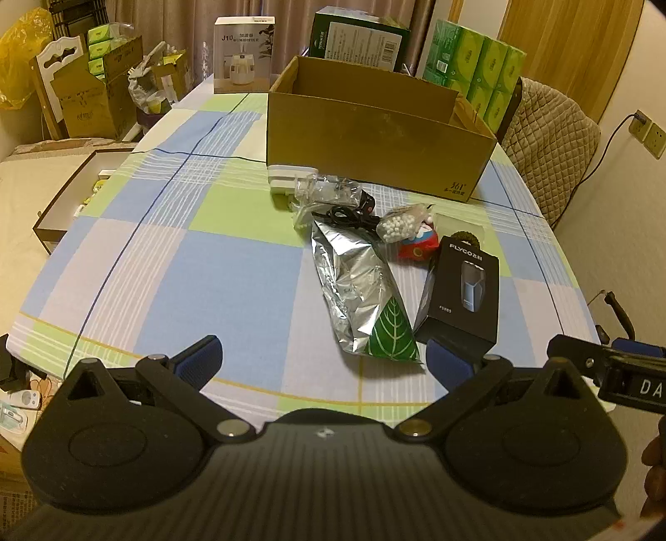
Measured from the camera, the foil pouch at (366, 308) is 273 millimeters away.
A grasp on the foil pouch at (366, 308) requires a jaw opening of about 70 millimeters.
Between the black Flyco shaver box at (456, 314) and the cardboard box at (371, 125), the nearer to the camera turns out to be the black Flyco shaver box.
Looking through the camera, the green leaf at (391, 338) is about 267 millimeters away.
